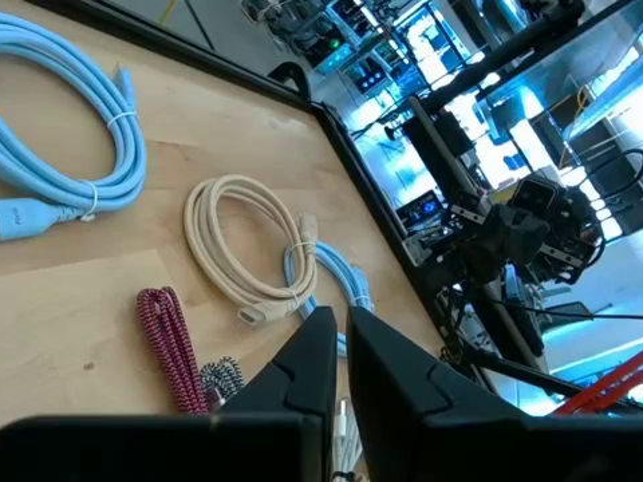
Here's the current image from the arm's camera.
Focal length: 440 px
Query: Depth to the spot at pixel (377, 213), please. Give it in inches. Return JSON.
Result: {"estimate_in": 31.1}
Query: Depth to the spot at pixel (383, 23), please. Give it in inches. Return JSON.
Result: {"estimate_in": 147.5}
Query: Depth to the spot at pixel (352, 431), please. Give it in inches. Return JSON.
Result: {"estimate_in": 13.6}
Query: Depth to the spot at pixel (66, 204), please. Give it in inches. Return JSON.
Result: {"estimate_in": 9.1}
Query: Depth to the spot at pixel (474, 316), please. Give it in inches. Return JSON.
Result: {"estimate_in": 36.8}
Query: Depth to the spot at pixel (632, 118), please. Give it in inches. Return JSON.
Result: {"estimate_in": 145.5}
